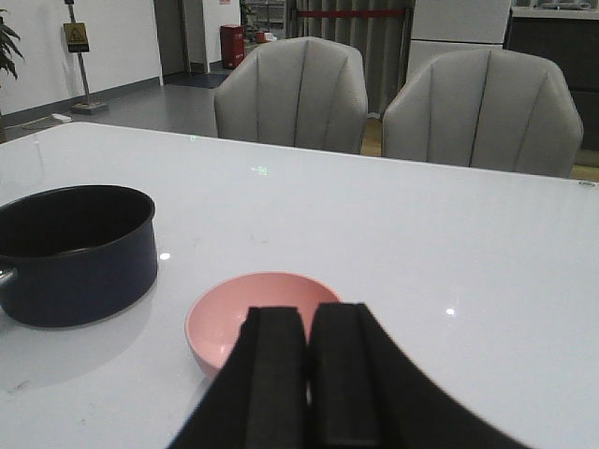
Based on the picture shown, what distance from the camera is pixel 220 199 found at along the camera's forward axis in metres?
0.74

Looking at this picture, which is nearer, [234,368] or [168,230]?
[234,368]

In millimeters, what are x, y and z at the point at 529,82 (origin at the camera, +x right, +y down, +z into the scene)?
(592, -334, 1185)

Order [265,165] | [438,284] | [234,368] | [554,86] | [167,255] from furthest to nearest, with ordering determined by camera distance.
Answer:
[554,86], [265,165], [167,255], [438,284], [234,368]

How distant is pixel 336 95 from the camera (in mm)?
1352

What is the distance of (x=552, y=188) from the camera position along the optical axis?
79.5cm

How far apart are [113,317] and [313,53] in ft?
3.75

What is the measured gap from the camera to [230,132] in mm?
1434

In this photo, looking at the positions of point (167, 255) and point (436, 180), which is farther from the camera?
point (436, 180)

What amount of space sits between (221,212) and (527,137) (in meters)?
0.88

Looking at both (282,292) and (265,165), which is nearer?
(282,292)

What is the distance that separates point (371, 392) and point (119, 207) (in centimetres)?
53.7

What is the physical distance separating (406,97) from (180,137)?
0.61 meters

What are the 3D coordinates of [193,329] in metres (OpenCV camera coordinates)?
(-0.085, 0.095, 0.379)

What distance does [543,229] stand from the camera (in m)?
0.66

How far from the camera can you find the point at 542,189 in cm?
78.3

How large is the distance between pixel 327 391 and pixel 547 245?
24.72 inches

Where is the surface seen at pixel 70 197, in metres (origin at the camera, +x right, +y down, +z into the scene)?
(-0.271, -0.019, 0.556)

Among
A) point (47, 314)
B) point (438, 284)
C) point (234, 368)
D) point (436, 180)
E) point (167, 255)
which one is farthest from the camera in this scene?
point (436, 180)

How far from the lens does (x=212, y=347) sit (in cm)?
39.5

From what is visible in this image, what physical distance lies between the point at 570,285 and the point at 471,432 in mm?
554

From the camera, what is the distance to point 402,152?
1.26m

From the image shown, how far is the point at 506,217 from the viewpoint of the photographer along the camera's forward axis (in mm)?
694
